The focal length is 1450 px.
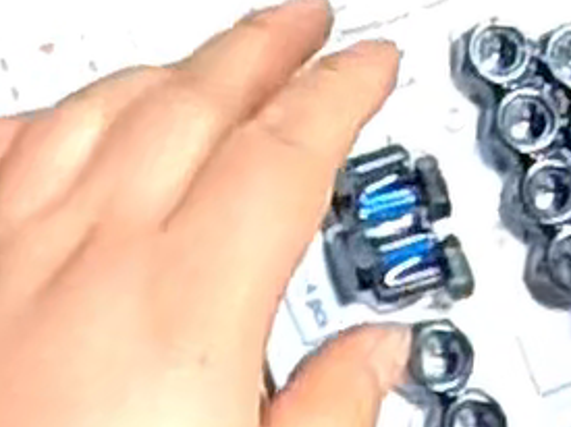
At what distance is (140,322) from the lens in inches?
9.46

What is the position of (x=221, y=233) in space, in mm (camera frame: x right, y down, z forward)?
(-11, 3, 250)

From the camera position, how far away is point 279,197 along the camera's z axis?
259 millimetres

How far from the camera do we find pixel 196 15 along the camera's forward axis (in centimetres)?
32.1

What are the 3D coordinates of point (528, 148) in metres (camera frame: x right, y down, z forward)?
(0.054, -0.014, 0.323)

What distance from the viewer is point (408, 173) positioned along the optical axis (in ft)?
1.035

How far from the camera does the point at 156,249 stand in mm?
249

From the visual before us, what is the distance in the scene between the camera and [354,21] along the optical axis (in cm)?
32.9

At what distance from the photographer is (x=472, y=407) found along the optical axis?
0.314 m

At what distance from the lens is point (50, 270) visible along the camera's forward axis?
253 millimetres

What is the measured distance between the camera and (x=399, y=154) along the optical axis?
1.042 ft
